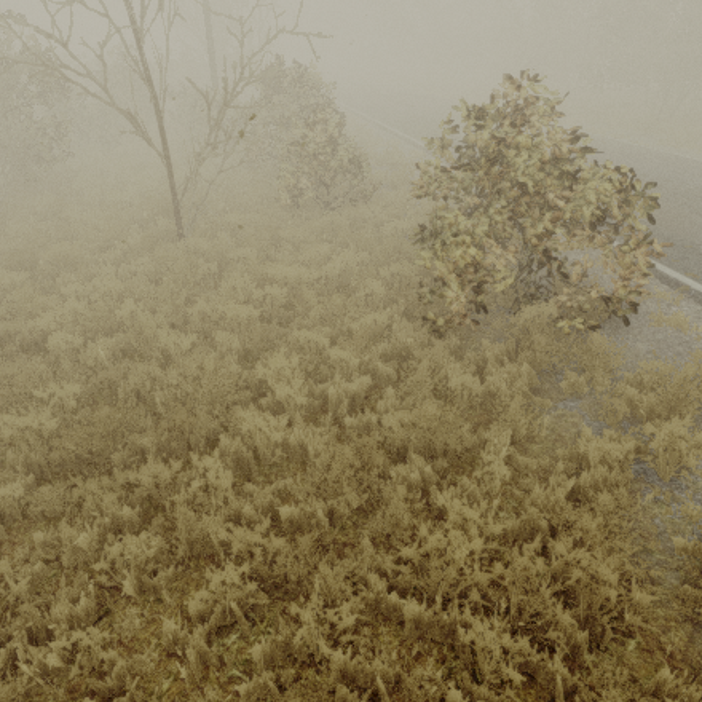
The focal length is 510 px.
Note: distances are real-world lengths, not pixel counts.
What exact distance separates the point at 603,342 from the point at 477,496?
2.75m

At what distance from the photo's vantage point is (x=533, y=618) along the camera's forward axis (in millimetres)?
4067

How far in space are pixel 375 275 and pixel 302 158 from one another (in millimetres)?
4653

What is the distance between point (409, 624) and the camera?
159 inches

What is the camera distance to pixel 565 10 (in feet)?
95.1

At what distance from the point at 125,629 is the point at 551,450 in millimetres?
4341

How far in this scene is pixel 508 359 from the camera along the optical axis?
6678 millimetres

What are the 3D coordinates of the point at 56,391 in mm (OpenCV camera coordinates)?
(-3336, 442, 5595)

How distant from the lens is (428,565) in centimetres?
447

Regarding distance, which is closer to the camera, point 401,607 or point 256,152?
point 401,607

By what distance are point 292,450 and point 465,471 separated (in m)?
1.79

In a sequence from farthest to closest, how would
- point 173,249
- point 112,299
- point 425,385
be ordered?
point 173,249 → point 112,299 → point 425,385

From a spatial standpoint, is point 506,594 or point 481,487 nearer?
point 506,594

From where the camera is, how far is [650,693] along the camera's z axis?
12.5 ft

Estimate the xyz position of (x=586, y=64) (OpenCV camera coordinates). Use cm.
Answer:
(1259, -1550, 2698)

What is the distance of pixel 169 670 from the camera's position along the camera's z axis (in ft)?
12.6

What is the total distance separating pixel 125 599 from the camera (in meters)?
4.25

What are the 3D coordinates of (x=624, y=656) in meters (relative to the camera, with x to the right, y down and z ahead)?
(1.92, 2.14, 4.10)

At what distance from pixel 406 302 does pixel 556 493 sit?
3.76 meters

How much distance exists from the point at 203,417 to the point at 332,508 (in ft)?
5.86

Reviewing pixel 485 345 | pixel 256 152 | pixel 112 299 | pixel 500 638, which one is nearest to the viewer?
pixel 500 638

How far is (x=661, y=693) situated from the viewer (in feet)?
12.4

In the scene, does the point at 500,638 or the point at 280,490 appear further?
the point at 280,490
